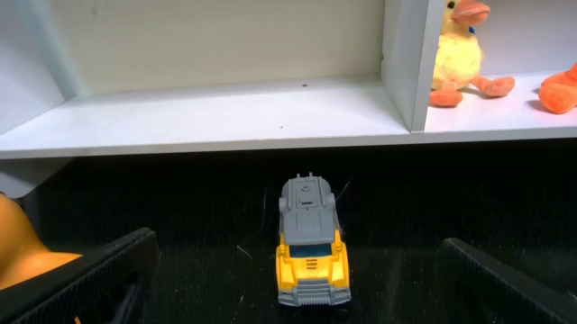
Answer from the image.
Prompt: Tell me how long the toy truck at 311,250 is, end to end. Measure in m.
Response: close to 0.108 meters

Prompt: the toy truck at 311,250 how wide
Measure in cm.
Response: I'd say 4.9 centimeters.

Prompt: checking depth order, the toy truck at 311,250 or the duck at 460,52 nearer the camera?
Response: That's the toy truck.

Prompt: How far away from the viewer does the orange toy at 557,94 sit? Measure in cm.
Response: Its depth is about 27.9 centimeters.

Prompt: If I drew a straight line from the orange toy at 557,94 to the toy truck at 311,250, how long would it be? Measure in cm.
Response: Roughly 28.3 centimeters.

